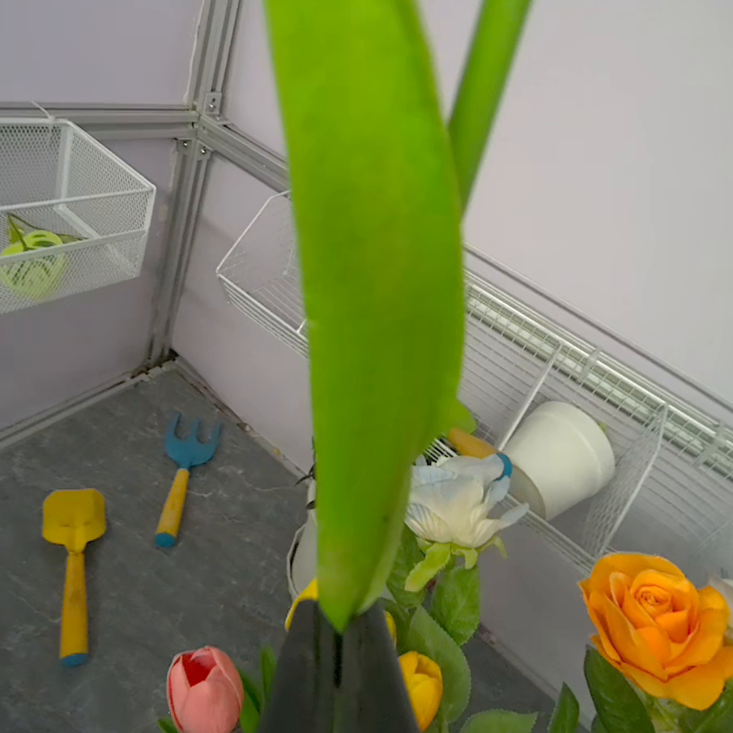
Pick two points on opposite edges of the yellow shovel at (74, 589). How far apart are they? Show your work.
Actual size ≈ 19.2 cm
Opposite edges: (74, 490), (74, 666)
Size in pixels = 666 − 490 = 176 px
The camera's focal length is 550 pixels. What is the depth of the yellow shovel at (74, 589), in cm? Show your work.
Distance from the camera = focal length × actual size / size in pixels = 550 × 19.2 / 176 = 60.0 cm
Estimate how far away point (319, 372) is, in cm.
7.5
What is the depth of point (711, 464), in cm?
50.1
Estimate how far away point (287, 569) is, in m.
0.704
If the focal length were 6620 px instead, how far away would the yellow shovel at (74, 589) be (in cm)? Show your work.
Distance from the camera = focal length × actual size / size in pixels = 6620 × 19.2 / 176 = 722.2 cm
